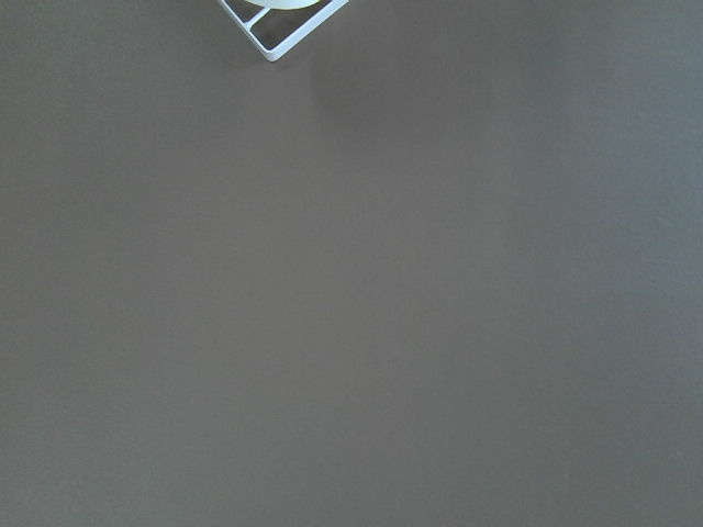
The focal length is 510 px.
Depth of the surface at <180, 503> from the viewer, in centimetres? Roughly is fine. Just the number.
34
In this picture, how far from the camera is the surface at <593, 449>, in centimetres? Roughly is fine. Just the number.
35
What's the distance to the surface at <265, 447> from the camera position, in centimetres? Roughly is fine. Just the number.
35
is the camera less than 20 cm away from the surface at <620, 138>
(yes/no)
No.
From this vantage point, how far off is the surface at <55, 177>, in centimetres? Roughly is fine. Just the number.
35
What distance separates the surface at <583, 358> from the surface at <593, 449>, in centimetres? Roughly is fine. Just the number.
6
